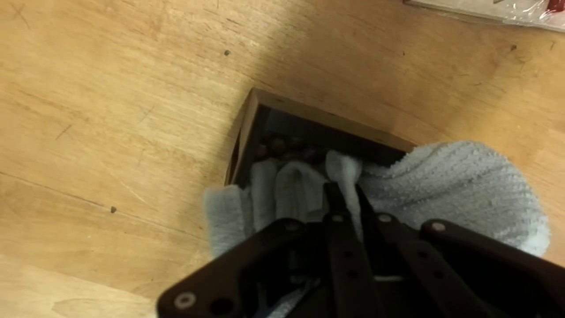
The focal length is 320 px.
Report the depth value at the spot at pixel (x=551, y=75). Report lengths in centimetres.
29.7 centimetres

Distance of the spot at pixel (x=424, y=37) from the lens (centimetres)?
27.5 centimetres

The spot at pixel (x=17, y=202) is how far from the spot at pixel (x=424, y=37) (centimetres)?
37.2 centimetres

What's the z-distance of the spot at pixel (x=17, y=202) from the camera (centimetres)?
27.5 centimetres

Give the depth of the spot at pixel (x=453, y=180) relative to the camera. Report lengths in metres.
0.158 metres

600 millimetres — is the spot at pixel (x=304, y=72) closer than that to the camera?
yep

